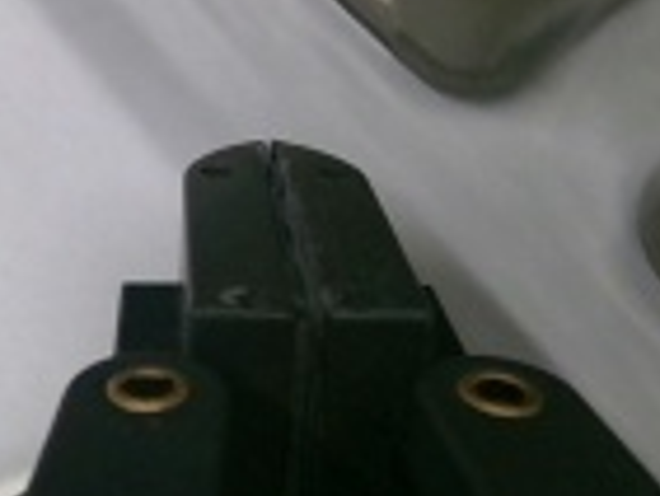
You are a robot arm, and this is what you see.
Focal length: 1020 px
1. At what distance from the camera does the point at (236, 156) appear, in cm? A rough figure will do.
~10cm.
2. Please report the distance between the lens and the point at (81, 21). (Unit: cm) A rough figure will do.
~13cm.
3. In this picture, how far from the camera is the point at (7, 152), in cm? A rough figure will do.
~12cm.
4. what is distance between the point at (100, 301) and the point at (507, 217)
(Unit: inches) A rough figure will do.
~2in.
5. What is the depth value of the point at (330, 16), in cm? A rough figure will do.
~13cm.
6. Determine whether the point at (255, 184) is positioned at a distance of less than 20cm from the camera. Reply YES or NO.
YES.
